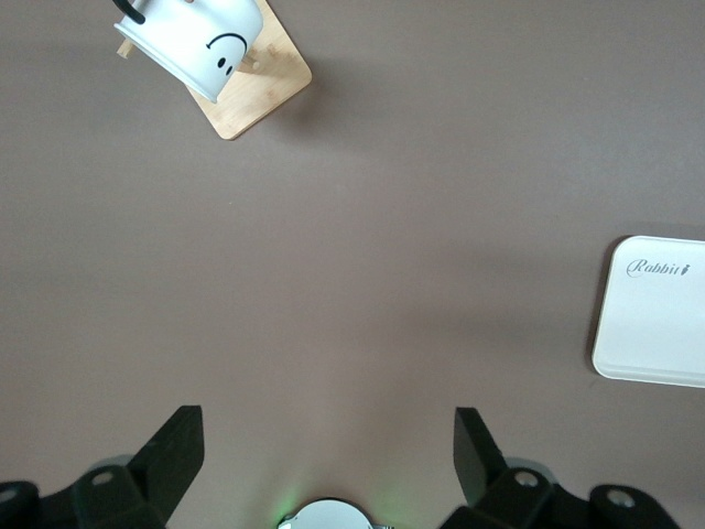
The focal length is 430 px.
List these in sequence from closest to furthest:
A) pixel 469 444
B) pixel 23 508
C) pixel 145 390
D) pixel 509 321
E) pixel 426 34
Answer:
1. pixel 23 508
2. pixel 469 444
3. pixel 426 34
4. pixel 509 321
5. pixel 145 390

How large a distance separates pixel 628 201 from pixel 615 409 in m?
0.326

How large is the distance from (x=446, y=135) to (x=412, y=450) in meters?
0.503

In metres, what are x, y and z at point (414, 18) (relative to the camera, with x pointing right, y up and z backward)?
(0.081, 0.345, -0.583)

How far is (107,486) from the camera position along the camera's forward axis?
101 millimetres

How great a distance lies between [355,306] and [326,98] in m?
0.311

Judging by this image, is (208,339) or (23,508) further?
(208,339)

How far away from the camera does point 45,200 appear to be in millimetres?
664

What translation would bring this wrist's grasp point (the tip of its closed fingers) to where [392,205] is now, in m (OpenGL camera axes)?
(0.065, 0.156, -0.469)

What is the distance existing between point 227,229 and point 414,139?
0.312 metres

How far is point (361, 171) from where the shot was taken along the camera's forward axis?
2.055 ft

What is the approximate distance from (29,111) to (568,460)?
1.007 meters

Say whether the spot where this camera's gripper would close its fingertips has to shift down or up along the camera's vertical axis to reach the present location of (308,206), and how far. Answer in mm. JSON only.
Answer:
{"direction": "up", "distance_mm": 156}

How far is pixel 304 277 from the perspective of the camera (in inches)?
26.06

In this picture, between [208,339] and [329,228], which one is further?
[208,339]

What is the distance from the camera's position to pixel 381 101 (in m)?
0.607

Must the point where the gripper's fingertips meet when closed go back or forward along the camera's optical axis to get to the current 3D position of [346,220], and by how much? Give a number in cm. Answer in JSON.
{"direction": "forward", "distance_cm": 47.7}

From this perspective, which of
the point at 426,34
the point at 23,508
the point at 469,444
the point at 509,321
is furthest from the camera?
the point at 509,321

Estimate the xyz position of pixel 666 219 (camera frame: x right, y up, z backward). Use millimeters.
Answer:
(450, 71, -612)

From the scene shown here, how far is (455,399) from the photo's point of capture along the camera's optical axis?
684 millimetres

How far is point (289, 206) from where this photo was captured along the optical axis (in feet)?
2.109

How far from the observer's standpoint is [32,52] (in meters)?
0.624

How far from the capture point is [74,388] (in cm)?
72.3

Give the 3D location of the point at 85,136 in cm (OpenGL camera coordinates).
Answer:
(-41.1, 20.2, -64.2)

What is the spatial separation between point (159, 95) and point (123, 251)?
0.246 meters

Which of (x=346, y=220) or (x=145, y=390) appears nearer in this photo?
(x=346, y=220)

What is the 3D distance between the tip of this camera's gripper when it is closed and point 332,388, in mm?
547
